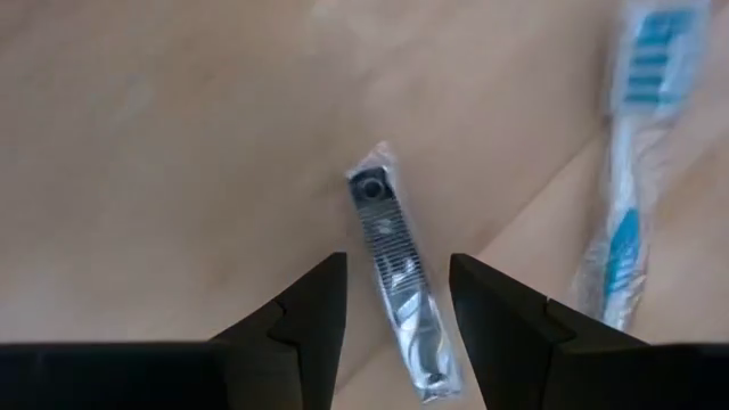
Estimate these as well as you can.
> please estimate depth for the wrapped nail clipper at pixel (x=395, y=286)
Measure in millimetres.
approx. 114 mm
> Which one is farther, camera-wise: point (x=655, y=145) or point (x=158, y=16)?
point (x=655, y=145)
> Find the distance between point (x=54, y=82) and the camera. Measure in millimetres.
approx. 83 mm
